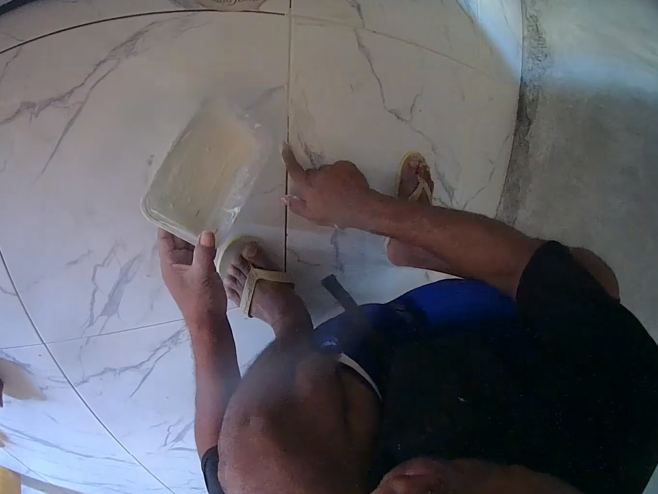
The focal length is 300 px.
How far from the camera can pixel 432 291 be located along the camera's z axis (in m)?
0.523

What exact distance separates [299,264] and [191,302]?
247 millimetres

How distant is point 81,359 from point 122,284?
207mm

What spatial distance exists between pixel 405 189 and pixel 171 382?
0.633 metres

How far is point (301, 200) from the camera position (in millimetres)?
434

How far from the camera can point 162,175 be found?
317mm

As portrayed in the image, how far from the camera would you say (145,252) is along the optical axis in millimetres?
388

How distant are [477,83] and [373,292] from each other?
578 mm

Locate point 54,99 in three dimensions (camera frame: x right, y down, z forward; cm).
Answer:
(-34.5, -19.5, 22.2)

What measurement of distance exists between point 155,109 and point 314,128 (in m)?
0.245

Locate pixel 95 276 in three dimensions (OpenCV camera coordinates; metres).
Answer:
(-0.359, 0.047, 0.355)

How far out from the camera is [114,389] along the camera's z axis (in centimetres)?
45.2

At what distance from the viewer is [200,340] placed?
33.4cm

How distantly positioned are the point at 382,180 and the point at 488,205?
0.476m

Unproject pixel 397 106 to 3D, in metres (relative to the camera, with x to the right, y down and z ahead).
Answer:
(0.136, -0.261, 0.509)

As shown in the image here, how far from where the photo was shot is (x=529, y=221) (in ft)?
2.528

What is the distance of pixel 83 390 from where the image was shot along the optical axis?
1.346 ft

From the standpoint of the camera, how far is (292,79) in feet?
1.279
